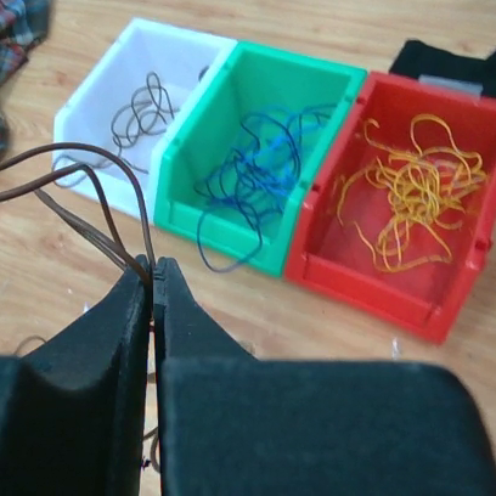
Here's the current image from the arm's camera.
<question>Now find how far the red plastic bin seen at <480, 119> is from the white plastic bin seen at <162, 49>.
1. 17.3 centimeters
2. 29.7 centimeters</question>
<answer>2</answer>
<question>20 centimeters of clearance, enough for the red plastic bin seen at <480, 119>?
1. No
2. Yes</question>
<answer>2</answer>
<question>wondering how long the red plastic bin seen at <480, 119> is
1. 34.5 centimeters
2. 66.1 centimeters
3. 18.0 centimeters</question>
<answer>3</answer>
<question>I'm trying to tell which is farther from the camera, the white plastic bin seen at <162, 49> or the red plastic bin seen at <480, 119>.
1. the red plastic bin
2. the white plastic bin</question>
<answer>2</answer>
